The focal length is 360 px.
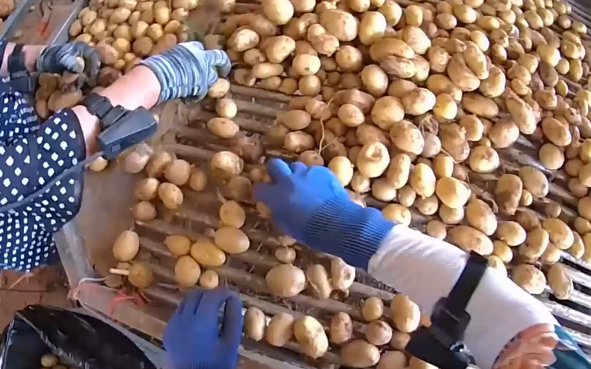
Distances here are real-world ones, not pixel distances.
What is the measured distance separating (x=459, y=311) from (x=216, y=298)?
0.261 m

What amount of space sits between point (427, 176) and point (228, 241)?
0.275 metres

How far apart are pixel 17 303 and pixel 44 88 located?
126.0cm

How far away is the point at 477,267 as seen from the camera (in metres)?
0.286

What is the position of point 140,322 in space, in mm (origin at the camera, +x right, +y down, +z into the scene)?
(-198, 174, 402)

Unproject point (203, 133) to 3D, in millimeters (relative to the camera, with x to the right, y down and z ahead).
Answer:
(-143, -84, 553)

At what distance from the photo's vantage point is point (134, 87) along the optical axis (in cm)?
38.7

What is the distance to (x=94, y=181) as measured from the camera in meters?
0.529

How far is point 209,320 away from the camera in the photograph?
37.1 cm

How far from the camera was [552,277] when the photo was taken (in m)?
0.409

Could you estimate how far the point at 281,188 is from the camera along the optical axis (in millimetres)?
401

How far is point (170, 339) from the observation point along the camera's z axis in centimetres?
37.6

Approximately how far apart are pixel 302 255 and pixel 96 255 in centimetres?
32.3

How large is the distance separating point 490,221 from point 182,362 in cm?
44.0

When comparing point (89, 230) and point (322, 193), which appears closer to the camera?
point (322, 193)

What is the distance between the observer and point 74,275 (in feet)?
1.422

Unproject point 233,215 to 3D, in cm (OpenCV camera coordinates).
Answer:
(-8.2, 4.1, 46.8)

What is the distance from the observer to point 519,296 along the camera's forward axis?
0.250 m

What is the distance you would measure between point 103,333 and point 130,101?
0.486m
